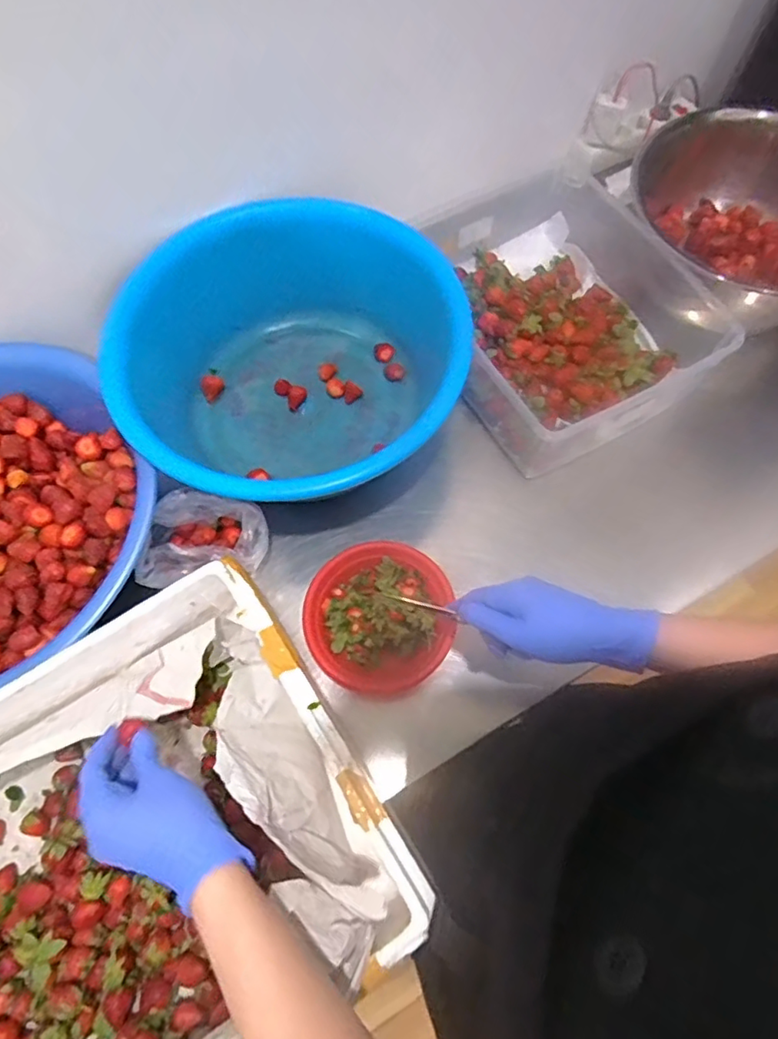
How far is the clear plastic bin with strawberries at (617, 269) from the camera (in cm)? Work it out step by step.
Edge pixels: (507, 188), (637, 427)
Physical size ≈ 36.6 cm
Apparent size = √((637 - 507)² + (427 - 188)²) = 272 px
Focal length ≈ 560 px
Distance = focal length · physical size / apparent size = 560 · 36.6 / 272 = 75.4 cm
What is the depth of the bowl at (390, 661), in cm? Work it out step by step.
Edge pixels: (378, 540), (379, 699)
Physical size ≈ 17.7 cm
Apparent size = √((379 - 378)² + (699 - 540)²) = 159 px
Distance = focal length · physical size / apparent size = 560 · 17.7 / 159 = 62.3 cm
